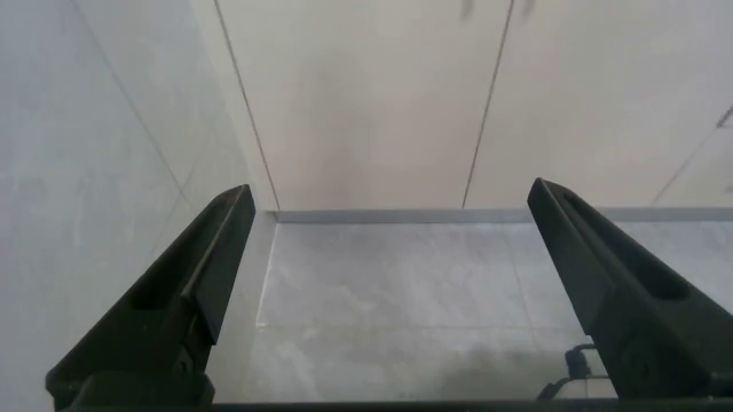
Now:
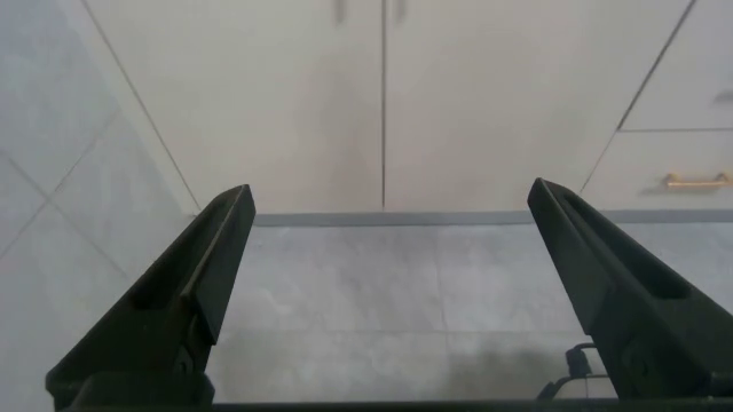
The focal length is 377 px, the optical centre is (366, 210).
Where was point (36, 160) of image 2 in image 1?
[174, 153]
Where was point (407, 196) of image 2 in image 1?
[488, 192]
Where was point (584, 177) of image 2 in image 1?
[672, 174]
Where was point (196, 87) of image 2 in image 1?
[307, 81]
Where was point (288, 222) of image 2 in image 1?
[358, 218]
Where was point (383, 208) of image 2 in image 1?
[463, 205]
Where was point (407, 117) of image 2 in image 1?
[507, 113]
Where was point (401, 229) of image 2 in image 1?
[471, 226]
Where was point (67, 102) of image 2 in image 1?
[194, 95]
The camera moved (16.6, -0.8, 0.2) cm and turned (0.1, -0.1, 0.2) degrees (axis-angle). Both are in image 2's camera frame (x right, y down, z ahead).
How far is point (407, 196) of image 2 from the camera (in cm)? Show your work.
Same point in image 1: (488, 192)
Lens distortion: small
Corrected for the turn = (488, 192) rotated by (-0.1, 0.1, -0.2) degrees = (489, 192)
Shift in x = 489 - 407 = 82 px
Pixels from centre = 489 - 366 = 123 px
Depth = (focal length * move right - pixels from centre * move ahead) / shift = (377 * 16.6 - 123 * 0.2) / 82 = (6258.2 - 24.6) / 82 = 6233.6 / 82 = 76.0 cm
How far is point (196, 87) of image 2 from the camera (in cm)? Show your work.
Same point in image 1: (307, 81)
Lens distortion: small
Corrected for the turn = (307, 81) rotated by (-0.1, 0.1, -0.2) degrees = (307, 82)
Shift in x = 307 - 196 = 111 px
Pixels from centre = 307 - 366 = -59 px
Depth = (focal length * move right - pixels from centre * move ahead) / shift = (377 * 16.6 - (-59) * 0.2) / 111 = (6258.2 - (-11.8)) / 111 = 6270 / 111 = 56.5 cm
